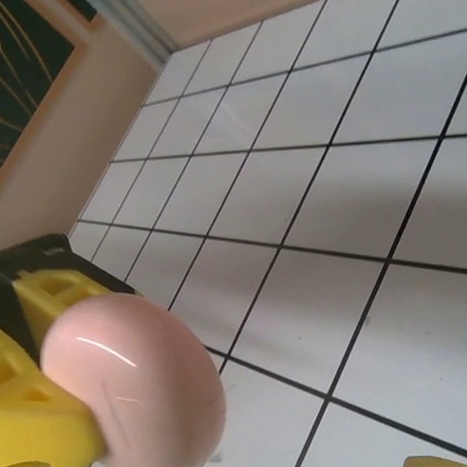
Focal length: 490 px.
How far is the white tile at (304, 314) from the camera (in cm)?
36.3
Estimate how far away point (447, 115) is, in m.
0.35
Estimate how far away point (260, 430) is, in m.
0.34
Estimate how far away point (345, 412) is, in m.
0.30
